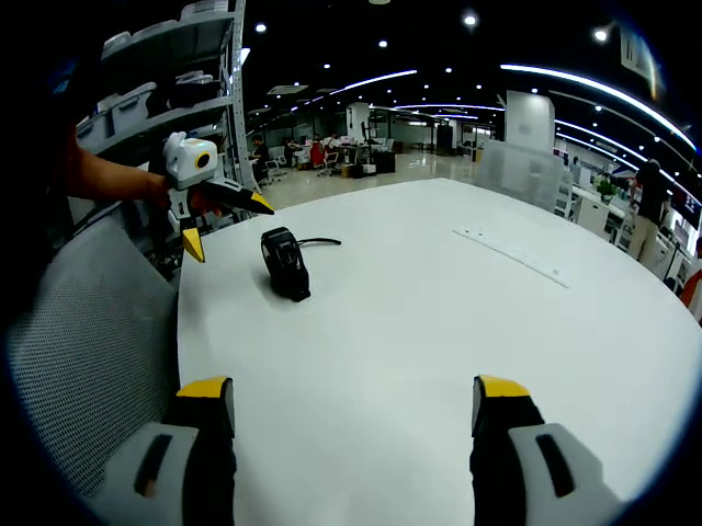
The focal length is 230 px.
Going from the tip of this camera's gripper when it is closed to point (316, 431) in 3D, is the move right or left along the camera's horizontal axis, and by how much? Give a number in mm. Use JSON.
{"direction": "left", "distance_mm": 38}

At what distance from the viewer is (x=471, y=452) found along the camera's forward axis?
0.441 ft

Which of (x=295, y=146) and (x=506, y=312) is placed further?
(x=295, y=146)

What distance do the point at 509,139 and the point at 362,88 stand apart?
3.90 meters

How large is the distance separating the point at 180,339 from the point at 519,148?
4.424 feet

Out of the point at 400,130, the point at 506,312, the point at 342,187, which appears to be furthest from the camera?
the point at 400,130

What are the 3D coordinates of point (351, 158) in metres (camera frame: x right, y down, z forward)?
(-0.074, -2.513, 4.747)

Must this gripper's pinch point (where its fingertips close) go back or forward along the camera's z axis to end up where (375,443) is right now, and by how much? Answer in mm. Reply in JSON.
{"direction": "forward", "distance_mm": 30}

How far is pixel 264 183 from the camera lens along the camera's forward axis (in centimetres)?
449.2

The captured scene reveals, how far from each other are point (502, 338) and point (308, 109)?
22.359 feet

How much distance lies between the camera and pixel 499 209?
0.65m

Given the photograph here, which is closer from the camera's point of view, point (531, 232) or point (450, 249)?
point (450, 249)

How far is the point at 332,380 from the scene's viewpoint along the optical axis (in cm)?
21.2

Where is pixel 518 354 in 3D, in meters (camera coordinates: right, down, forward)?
(0.193, 0.099, 0.212)

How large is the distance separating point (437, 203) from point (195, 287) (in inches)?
27.23

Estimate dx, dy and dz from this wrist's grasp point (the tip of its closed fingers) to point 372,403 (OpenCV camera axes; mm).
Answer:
(12, 61, 64)

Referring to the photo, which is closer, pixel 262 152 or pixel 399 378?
pixel 399 378

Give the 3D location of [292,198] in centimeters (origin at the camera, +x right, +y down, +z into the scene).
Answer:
(-97.2, -112.3, 340.0)

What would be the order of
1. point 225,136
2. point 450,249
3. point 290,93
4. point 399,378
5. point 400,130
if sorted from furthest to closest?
1. point 400,130
2. point 290,93
3. point 225,136
4. point 450,249
5. point 399,378

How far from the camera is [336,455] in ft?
0.48

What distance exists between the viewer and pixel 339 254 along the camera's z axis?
42.3 centimetres

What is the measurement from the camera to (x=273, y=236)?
0.31 meters

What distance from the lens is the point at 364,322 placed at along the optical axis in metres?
0.28

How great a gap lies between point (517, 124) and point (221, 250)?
5.59 metres

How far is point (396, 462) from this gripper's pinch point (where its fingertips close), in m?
0.10

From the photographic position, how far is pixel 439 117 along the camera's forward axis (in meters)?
5.02

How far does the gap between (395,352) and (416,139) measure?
639.3 cm
